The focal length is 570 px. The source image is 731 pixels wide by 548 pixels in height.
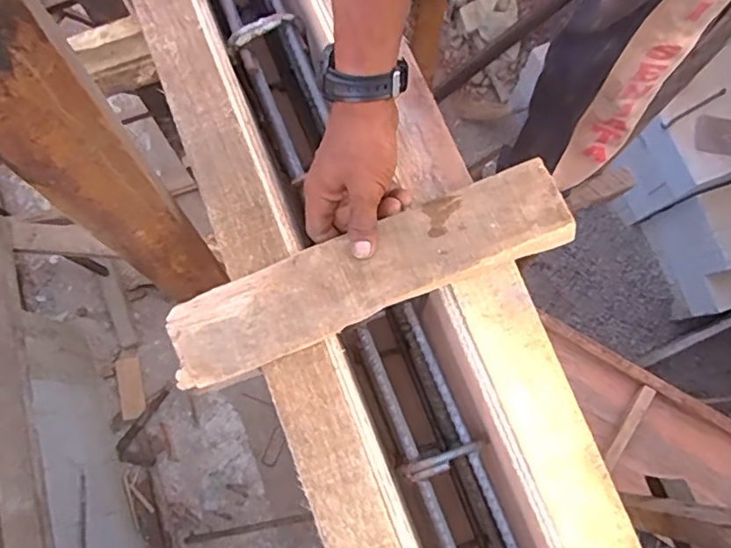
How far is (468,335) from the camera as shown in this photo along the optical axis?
486mm

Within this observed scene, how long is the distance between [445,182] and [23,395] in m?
1.73

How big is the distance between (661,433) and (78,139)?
1754mm

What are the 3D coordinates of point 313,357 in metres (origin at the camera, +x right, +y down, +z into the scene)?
(-0.044, 0.071, 0.481)

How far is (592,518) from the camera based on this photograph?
451 mm

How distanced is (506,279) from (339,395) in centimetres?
17.3

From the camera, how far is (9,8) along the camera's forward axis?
249 millimetres

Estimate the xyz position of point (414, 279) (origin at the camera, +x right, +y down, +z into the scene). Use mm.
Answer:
(41, 5, 475)

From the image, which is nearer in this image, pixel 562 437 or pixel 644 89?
pixel 562 437

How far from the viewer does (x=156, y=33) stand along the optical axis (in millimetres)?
551

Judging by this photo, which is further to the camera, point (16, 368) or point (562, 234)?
point (16, 368)

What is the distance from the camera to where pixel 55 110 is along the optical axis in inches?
12.53

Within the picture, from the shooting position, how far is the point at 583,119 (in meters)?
0.68

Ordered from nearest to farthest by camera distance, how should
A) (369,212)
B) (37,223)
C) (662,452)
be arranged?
(369,212) → (662,452) → (37,223)

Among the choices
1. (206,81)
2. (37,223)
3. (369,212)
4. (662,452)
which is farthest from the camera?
(37,223)

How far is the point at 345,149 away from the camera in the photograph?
0.42 m

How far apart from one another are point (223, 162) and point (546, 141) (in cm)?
42.8

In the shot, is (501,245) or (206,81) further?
(206,81)

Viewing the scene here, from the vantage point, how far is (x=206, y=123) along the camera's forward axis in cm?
53.1

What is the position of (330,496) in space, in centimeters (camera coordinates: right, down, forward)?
(-2.8, 17.7, 45.5)

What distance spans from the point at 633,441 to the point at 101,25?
5.434ft

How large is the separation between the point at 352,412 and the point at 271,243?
16.1 cm

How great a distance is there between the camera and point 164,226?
1.679 ft
